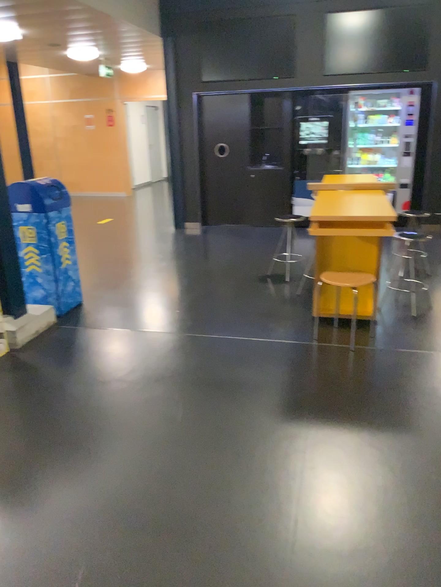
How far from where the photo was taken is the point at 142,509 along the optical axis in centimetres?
193

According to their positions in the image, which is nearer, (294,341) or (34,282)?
(294,341)

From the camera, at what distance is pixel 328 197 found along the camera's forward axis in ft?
11.2

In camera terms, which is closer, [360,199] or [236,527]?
[236,527]

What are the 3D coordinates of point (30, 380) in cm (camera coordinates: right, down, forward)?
(-114, 57, 295)

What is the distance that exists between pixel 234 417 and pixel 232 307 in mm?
1588

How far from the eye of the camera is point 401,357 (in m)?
3.12

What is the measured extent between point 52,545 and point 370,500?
1.22 meters

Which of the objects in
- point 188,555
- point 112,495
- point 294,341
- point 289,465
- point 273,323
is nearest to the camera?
point 188,555

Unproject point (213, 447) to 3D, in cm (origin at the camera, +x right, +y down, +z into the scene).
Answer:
(-3, 75, 229)

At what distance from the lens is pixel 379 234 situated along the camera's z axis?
10.7ft

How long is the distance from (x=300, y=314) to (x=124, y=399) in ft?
5.48

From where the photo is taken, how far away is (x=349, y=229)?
3.15m

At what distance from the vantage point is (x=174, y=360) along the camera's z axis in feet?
10.3

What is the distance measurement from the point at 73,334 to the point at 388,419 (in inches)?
88.8

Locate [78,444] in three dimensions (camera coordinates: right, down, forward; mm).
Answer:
(-676, 755, 2336)

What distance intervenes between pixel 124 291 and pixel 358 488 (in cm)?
299

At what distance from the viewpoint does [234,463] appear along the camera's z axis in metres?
2.18

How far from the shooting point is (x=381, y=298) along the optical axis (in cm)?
381

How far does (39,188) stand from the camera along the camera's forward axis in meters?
3.78

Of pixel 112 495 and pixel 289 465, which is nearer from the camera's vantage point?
pixel 112 495

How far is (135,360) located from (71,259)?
126 cm

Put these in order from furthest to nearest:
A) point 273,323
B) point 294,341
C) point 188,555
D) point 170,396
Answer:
point 273,323 > point 294,341 > point 170,396 > point 188,555
